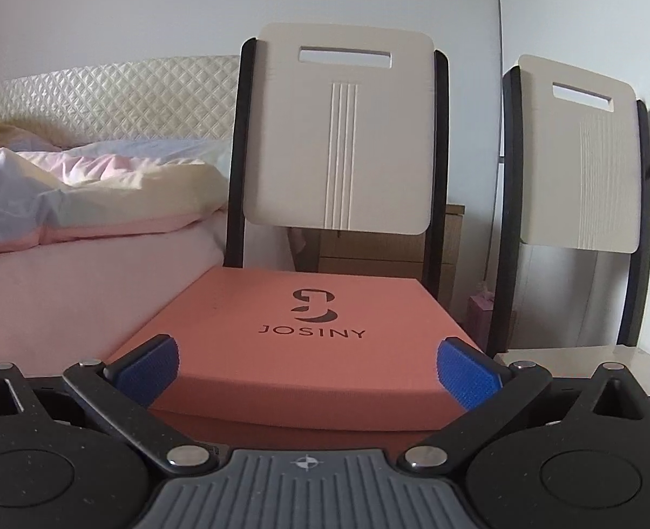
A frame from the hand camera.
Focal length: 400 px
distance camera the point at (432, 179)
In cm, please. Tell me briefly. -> Maybe 58.6 centimetres.
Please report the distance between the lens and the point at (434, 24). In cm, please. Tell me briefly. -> I'd say 127.4 centimetres.
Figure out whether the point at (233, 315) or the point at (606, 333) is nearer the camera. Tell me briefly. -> The point at (233, 315) is nearer.
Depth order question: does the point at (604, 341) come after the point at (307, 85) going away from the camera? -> Yes.
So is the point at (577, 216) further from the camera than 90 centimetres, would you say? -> No.
